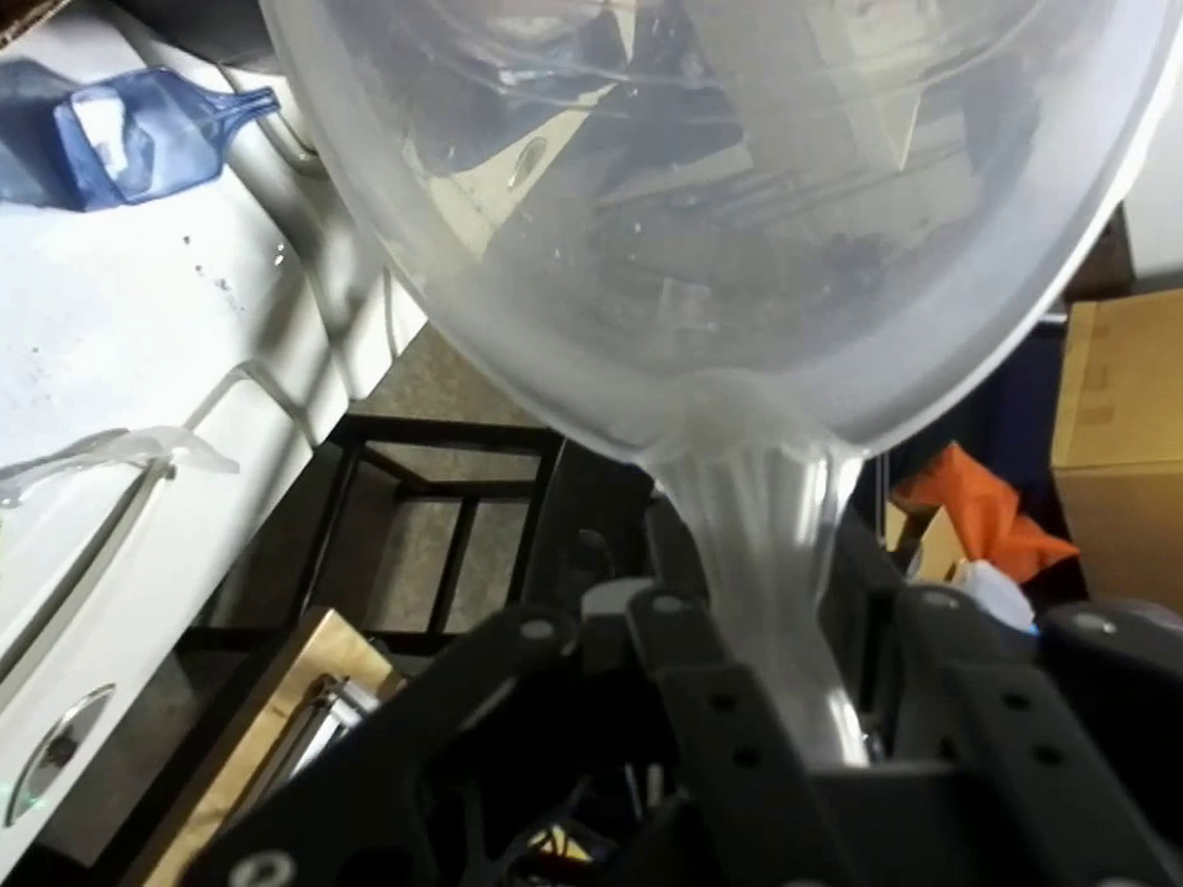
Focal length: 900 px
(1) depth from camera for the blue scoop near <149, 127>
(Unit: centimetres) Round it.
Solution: About 51cm.
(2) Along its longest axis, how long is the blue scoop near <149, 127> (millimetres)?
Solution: My estimate is 129mm.
